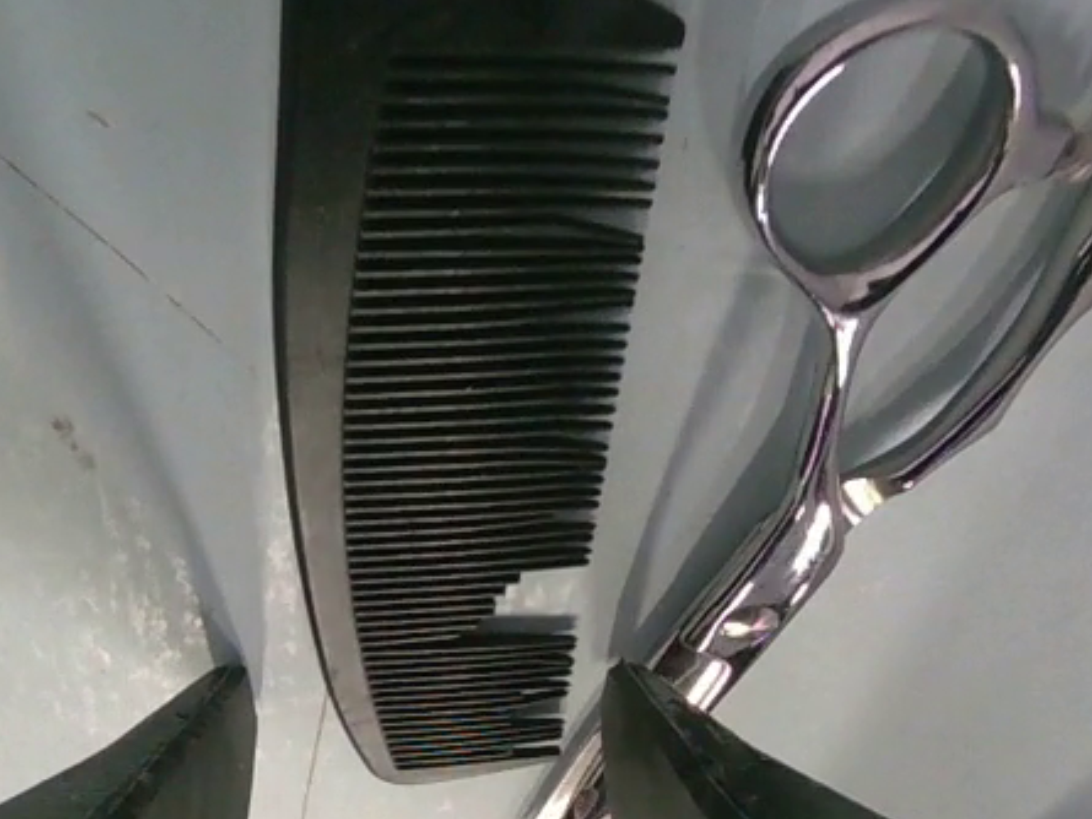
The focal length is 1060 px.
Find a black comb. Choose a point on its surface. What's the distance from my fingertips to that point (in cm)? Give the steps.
Where the fingertips would meet: pixel (427, 685), depth ≈ 14.9 cm
Black comb: pixel (477, 79), depth ≈ 8.8 cm
Forward = object depth − fingertip depth = 8.8 − 14.9 = -6.1 cm
Right of the fingertips ≈ 0.4 cm
Down from the fingertips ≈ -5.8 cm
Total distance = √(forward² + right² + down²) = √((-6.1)² + 0.4² + (-5.8)²) = 8.4 cm
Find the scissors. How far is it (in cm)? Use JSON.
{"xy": [852, 278], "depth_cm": 10.4}
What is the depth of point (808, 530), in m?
0.134
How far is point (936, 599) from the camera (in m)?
0.147
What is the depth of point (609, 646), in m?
0.149
